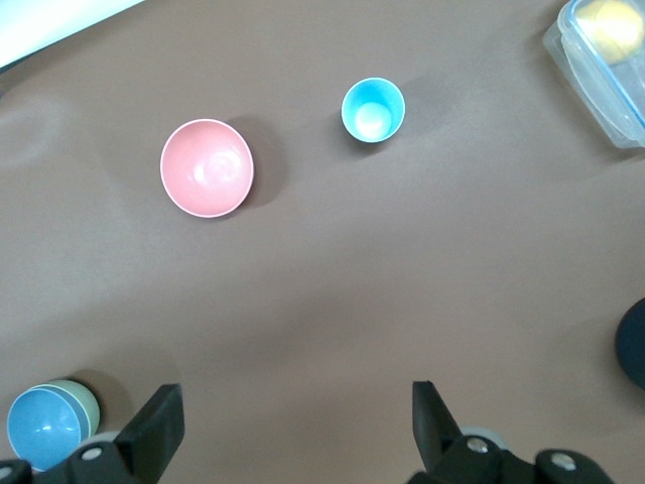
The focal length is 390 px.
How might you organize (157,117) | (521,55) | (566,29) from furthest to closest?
(157,117) > (521,55) > (566,29)

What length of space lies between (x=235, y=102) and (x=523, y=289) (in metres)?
0.500

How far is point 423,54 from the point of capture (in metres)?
0.531

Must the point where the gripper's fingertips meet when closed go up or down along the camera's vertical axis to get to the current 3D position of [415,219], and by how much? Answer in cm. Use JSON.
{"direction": "up", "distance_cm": 9.5}

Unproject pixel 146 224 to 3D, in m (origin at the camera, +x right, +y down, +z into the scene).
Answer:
(-0.284, -0.031, 0.619)

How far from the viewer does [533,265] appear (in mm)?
551

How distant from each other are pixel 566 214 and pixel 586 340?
18.6 centimetres

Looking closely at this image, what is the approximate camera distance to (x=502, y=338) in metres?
0.572

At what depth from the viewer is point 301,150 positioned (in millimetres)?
571

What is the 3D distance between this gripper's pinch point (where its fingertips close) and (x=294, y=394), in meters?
0.500

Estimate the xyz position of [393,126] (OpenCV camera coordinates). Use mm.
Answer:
(92, -157, 524)

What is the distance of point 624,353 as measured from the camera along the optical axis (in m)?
0.542

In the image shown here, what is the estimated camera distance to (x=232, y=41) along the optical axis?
56.2cm

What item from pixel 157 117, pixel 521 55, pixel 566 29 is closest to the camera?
pixel 566 29

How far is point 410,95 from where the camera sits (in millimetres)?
541

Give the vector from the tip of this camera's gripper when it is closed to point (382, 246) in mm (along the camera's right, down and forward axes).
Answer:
(95, -55, 412)

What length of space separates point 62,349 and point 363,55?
2.260 ft

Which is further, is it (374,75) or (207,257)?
(207,257)

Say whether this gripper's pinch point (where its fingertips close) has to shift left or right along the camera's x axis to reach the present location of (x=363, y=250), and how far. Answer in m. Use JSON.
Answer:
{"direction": "right", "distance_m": 0.068}

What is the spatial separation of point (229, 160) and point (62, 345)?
0.443m

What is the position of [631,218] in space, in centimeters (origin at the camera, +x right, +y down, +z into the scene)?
(41.8, -3.5, 52.6)

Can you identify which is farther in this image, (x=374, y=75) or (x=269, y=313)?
(x=269, y=313)

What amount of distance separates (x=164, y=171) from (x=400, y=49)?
37.3cm

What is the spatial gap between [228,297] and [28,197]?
0.375 metres

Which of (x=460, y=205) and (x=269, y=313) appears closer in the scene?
(x=460, y=205)

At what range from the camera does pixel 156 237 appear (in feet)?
2.033

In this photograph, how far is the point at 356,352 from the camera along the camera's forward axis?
1.979 feet
